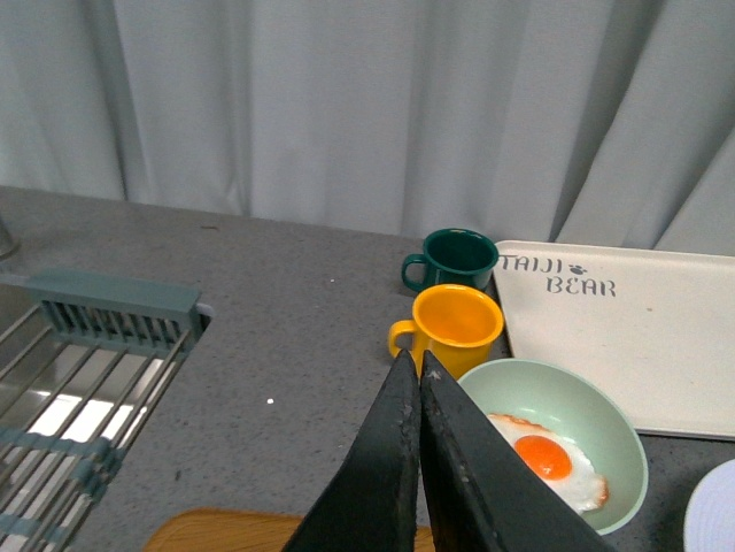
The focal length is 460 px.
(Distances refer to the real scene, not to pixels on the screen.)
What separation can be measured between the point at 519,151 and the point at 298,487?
0.408 m

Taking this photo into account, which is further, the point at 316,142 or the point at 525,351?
the point at 316,142

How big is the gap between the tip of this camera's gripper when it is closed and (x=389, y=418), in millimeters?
28

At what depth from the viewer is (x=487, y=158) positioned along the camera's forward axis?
52.6 cm

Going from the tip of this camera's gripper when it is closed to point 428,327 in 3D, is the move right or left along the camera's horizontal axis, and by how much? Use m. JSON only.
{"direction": "right", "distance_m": 0.043}

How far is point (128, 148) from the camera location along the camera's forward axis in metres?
0.615

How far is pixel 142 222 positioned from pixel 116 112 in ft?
0.482

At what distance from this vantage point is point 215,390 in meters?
0.395

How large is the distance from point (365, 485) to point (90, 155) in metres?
0.690

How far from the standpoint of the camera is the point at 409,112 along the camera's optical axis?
0.505m

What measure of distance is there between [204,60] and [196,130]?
3.32 inches

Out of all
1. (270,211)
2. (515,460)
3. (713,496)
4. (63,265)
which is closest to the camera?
(515,460)

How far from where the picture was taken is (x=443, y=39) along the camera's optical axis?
18.29 inches

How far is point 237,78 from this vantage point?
52.6 cm

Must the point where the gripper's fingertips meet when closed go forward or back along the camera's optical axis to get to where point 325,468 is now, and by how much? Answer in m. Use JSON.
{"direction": "forward", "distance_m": 0.238}

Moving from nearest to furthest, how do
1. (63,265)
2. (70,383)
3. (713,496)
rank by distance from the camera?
(713,496) → (70,383) → (63,265)

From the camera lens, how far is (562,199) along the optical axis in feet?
1.814

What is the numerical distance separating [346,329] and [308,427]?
118 mm

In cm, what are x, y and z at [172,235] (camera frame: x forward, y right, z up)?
(58.6, -24.9, 6.1)

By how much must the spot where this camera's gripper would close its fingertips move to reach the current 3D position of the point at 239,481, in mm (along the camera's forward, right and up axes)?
(229, -103, -125)

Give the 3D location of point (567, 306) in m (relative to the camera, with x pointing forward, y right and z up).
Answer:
(0.502, 0.221, -0.026)

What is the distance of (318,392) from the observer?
1.302ft

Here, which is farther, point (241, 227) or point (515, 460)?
point (241, 227)

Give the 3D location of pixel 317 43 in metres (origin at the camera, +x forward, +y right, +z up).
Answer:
(0.474, -0.051, 0.249)

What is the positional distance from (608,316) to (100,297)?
544mm

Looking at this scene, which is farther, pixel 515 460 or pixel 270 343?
pixel 270 343

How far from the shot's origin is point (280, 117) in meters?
0.534
